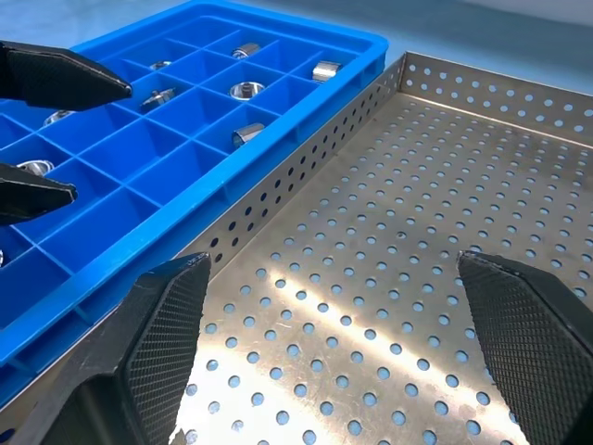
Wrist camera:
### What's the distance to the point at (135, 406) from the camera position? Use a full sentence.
The distance between the lens and the point at (135, 406) is 59 mm.

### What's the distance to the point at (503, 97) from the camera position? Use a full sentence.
The distance between the lens and the point at (503, 97) is 336 mm.

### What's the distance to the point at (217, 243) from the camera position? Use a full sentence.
The distance between the lens and the point at (217, 243) is 222 mm.

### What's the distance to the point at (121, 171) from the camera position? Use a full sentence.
The distance between the lens and the point at (121, 171) is 288 mm.

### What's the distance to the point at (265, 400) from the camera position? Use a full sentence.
The distance between the lens and the point at (265, 400) is 186 mm.

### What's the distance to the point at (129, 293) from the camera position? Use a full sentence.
The distance between the lens and the point at (129, 293) is 72 mm.

